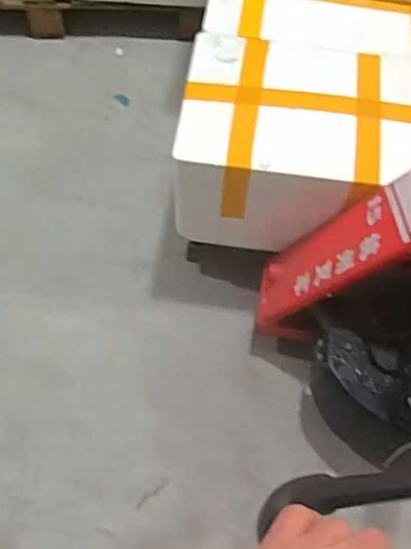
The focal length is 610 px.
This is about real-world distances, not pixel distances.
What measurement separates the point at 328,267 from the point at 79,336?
59.7cm

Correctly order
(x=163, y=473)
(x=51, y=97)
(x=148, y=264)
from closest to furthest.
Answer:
(x=163, y=473)
(x=148, y=264)
(x=51, y=97)

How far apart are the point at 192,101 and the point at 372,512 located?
37.64 inches

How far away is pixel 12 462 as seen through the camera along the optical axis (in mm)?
1328

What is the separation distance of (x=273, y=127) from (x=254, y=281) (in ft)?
1.402

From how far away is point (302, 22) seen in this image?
4.571 feet

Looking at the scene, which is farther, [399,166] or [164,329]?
[164,329]

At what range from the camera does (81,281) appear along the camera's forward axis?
4.915 feet

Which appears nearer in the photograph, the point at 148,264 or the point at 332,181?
the point at 332,181

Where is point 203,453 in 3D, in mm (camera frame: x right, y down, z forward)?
(-2, 415, 1403)

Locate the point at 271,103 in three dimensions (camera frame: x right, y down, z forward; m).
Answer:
(0.136, -0.346, 1.266)

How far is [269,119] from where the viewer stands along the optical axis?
4.102 feet

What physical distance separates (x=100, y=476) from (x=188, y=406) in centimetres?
25.2

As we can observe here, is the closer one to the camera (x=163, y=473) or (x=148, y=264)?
(x=163, y=473)

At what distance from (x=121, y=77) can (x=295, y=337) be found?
1.013m

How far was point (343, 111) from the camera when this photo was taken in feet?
4.144

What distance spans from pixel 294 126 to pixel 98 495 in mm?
882

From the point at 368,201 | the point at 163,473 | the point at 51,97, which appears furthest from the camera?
the point at 51,97

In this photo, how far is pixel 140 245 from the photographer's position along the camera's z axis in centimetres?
157.9

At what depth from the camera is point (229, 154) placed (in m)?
1.210

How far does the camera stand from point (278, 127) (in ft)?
4.082

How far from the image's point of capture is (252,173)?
1.223 meters

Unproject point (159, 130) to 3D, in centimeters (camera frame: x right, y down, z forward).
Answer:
(-13.0, -41.1, 179.9)
